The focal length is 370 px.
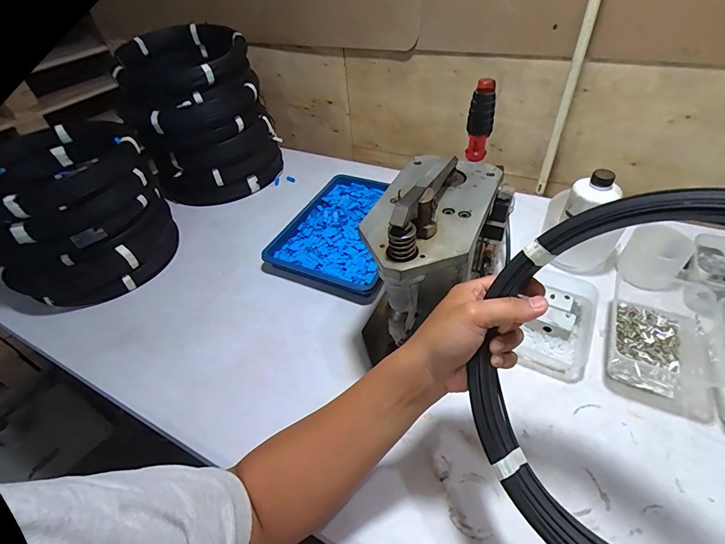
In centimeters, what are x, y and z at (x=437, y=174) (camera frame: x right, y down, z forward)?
(8.8, -11.5, 42.9)

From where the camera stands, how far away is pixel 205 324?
2.129ft

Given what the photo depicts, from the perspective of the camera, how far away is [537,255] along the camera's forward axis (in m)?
0.295

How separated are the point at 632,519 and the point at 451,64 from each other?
873mm

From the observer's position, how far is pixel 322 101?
1.022m

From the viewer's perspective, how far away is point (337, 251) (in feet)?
2.368

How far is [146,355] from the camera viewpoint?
59.2 centimetres

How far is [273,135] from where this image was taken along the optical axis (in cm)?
89.1

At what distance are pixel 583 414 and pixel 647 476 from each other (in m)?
0.085

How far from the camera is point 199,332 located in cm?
63.3

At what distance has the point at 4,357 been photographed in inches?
49.38

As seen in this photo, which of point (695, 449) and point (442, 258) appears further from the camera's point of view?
point (695, 449)

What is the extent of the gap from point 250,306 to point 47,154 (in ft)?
1.632

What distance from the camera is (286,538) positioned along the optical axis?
13.52 inches

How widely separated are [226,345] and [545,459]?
0.488 meters

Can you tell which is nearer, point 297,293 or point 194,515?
point 194,515

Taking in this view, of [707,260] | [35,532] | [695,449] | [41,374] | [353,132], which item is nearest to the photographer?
[35,532]

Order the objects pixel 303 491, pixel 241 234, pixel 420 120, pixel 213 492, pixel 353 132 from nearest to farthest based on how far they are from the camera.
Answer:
pixel 213 492
pixel 303 491
pixel 241 234
pixel 420 120
pixel 353 132

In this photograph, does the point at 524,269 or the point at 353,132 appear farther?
the point at 353,132

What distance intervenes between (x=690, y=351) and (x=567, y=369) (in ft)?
0.569

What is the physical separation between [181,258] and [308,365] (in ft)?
1.262

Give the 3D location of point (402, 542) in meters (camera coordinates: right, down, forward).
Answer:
(0.043, 0.290, 0.392)

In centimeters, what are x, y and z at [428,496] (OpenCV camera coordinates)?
(7.7, 26.0, 42.4)
